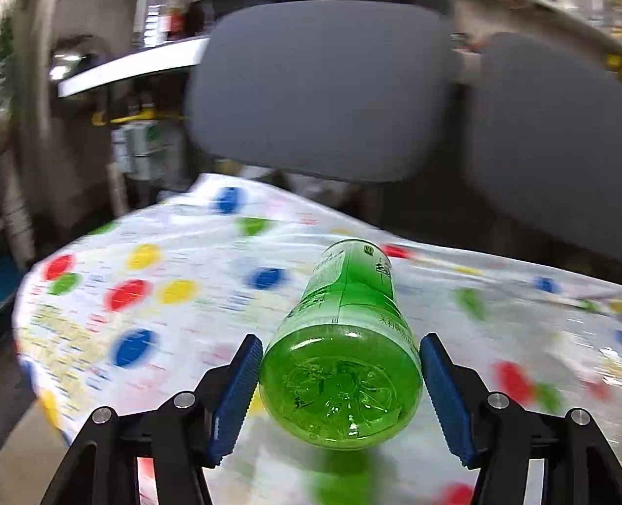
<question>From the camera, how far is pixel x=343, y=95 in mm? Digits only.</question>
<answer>346</answer>
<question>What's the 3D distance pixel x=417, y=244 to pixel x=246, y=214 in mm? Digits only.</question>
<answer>247</answer>
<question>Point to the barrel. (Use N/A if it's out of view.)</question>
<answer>N/A</answer>
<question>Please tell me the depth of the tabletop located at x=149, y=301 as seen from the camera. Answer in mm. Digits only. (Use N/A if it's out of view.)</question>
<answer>261</answer>
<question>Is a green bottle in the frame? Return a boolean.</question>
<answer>true</answer>
